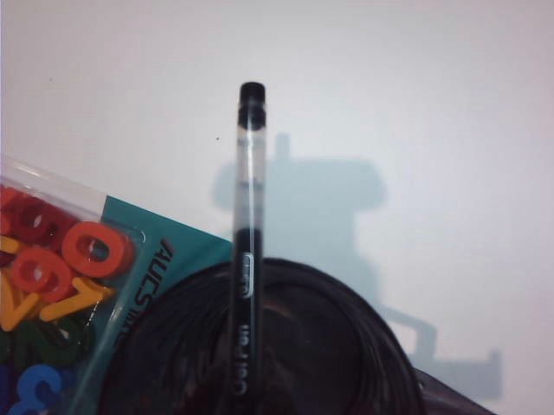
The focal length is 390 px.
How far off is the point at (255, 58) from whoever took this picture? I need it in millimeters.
220 mm
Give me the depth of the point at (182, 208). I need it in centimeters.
20.4 cm
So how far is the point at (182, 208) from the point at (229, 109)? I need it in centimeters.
6.0 cm
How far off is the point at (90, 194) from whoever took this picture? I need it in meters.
0.209 m
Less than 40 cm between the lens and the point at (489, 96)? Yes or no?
yes
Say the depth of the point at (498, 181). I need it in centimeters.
19.5 cm
